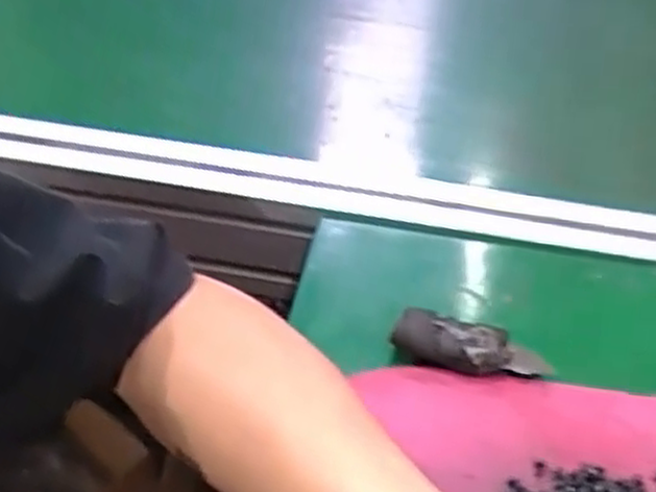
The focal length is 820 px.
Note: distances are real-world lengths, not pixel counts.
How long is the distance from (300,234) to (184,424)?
0.19 m

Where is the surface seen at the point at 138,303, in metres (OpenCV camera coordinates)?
(-0.076, 0.023, 0.327)

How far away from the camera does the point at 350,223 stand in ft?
1.48

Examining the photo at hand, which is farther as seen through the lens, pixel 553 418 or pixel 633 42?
pixel 633 42

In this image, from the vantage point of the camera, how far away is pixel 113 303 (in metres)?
0.32

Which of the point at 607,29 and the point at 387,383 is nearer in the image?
the point at 387,383

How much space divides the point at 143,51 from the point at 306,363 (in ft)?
3.51

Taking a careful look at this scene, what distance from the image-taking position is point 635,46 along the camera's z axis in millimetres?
1095

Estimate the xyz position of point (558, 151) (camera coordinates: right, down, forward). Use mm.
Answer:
(426, -174, 1501)

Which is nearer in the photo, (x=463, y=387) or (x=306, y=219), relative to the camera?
(x=463, y=387)

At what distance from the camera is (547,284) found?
1.393 ft

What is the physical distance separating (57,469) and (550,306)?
0.84 meters

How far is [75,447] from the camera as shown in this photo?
1075 mm

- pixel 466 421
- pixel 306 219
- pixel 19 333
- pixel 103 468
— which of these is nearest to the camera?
pixel 19 333

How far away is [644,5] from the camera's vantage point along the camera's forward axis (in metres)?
1.02

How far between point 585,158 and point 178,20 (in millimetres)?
763

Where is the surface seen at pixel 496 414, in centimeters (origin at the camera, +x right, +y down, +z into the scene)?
(7.4, 7.4, 35.9)

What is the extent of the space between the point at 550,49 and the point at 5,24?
0.92m

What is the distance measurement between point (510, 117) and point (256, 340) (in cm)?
120.3

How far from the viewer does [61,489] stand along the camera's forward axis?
1.06 meters

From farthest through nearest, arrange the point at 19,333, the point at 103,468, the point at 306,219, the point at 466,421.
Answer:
the point at 103,468, the point at 306,219, the point at 466,421, the point at 19,333

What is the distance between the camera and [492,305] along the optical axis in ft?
1.36

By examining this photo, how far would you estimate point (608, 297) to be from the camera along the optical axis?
417 mm
